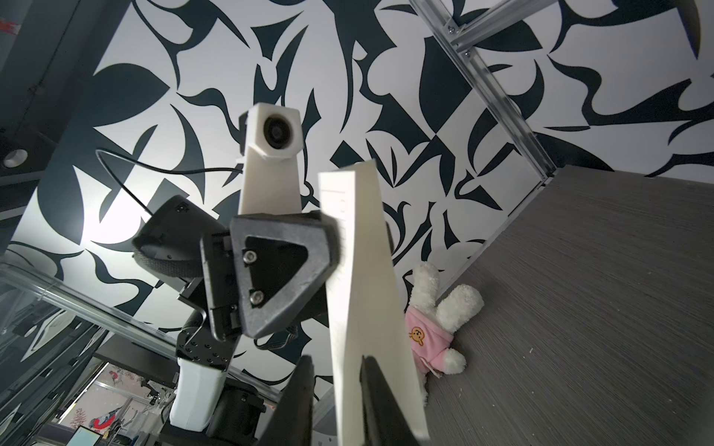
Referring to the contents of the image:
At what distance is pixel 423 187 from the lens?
672mm

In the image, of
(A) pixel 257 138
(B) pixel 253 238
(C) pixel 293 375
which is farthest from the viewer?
(A) pixel 257 138

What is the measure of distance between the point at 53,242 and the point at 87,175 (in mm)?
184

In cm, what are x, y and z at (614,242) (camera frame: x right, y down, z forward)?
(50.3, 3.0, 46.2)

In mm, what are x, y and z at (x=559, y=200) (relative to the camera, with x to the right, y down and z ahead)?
(513, -55, 591)

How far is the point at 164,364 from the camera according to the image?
0.692 meters

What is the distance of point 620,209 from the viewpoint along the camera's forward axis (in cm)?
48.3

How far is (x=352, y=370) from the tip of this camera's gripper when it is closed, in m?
0.018

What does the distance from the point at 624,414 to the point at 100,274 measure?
1.036 m

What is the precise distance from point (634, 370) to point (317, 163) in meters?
0.640

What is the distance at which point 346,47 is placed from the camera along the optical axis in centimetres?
53.6

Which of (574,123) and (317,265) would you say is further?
(574,123)

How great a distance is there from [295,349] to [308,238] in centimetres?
77.8

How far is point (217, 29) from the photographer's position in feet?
1.613

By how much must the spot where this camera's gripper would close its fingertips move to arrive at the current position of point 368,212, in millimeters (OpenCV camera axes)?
(9, -55, 2)

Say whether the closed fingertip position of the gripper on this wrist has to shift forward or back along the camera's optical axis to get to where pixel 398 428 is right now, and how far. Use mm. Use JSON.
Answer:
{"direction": "back", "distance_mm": 32}

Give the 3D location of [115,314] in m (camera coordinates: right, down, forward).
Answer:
(-0.598, 0.218, 0.653)

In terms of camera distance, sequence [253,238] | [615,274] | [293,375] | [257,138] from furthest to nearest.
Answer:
[615,274] → [257,138] → [253,238] → [293,375]

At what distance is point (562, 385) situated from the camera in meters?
0.410

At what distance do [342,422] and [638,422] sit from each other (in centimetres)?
47.9

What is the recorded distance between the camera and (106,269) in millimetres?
613

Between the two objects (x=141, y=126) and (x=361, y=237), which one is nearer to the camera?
(x=361, y=237)

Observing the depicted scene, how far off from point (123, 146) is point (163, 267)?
493mm

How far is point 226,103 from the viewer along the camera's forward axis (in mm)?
536

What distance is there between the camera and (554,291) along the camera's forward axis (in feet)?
1.626

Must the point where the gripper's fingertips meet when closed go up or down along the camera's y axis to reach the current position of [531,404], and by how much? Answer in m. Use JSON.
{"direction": "down", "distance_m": 0.238}

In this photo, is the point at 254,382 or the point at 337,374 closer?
the point at 337,374
